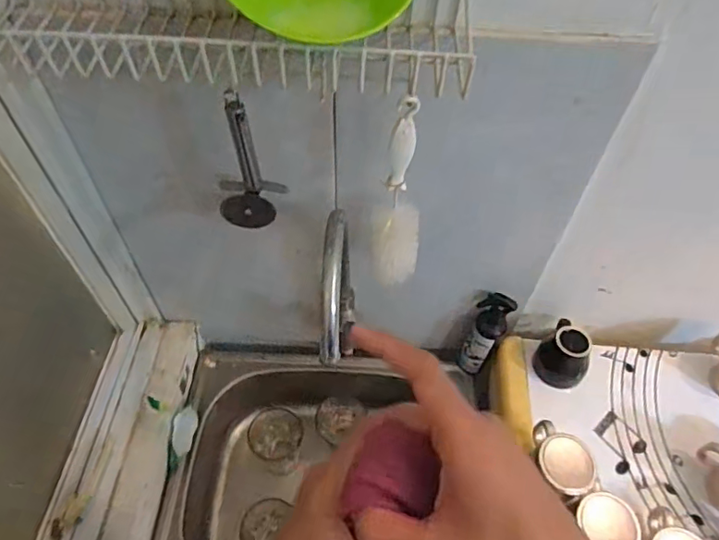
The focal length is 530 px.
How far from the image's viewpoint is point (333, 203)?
25.71 inches

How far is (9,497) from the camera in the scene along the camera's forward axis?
589 mm

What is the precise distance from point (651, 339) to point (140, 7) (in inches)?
37.19

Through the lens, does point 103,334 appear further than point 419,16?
Yes

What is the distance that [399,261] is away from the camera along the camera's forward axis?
0.63 metres

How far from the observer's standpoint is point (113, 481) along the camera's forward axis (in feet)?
2.46

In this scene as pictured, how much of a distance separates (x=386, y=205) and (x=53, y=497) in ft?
1.82

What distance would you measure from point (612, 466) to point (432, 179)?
1.585 feet

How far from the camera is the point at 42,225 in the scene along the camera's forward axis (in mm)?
627

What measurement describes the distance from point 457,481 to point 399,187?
36.0 centimetres

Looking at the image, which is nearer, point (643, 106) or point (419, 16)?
point (419, 16)

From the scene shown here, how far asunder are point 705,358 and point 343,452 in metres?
0.79

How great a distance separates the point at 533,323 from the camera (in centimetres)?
89.1

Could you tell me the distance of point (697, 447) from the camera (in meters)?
0.74

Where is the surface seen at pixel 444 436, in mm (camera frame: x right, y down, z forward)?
(42, 83, 261)

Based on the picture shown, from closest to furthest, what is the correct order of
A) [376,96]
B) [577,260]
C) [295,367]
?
[376,96] → [577,260] → [295,367]

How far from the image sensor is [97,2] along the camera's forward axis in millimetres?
483

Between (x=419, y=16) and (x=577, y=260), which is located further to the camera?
(x=577, y=260)

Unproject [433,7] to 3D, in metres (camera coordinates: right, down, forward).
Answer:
(0.066, -0.232, 0.465)

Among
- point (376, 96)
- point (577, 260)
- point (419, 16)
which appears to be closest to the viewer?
point (419, 16)

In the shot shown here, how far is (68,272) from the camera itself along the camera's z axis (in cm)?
67.4

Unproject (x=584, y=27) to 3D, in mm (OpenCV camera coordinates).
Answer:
(205, -221, 480)

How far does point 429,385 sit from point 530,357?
23.86 inches
